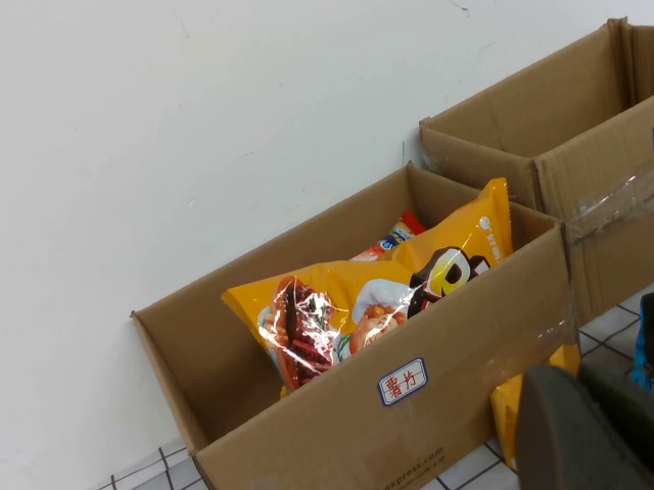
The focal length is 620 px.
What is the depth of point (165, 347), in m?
0.576
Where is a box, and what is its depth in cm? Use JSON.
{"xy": [562, 128], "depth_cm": 70.2}
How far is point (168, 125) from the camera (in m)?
0.526
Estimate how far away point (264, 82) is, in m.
0.552
